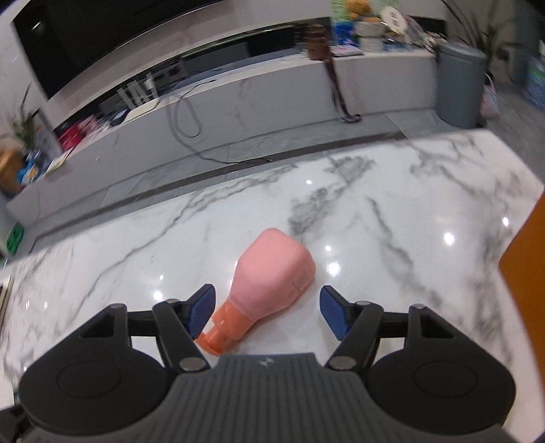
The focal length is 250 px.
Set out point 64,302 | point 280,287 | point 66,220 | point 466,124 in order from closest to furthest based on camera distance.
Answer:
point 280,287, point 64,302, point 466,124, point 66,220

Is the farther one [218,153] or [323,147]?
[218,153]

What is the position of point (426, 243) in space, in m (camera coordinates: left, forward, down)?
(-0.137, 0.192, 0.012)

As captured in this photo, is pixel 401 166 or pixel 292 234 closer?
pixel 292 234

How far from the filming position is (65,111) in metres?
1.140

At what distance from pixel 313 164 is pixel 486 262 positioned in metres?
0.218

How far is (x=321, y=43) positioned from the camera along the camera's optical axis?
2.855ft

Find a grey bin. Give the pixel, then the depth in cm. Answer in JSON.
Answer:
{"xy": [460, 85], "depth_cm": 75.2}

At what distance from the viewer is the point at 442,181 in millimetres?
229

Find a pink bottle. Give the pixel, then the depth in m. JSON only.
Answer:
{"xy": [273, 276], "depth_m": 0.165}

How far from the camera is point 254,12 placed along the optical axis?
909 millimetres

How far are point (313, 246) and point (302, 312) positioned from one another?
6.2 cm

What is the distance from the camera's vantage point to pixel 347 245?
0.701ft

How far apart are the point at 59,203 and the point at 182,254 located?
5.947 ft

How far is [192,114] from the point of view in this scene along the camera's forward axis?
1.067 meters

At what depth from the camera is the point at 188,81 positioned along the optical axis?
116.0 cm

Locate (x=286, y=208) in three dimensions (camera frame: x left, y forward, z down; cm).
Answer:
(-1.8, 26.0, -2.1)

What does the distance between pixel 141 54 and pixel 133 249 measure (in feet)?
4.278

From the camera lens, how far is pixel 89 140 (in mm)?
1164
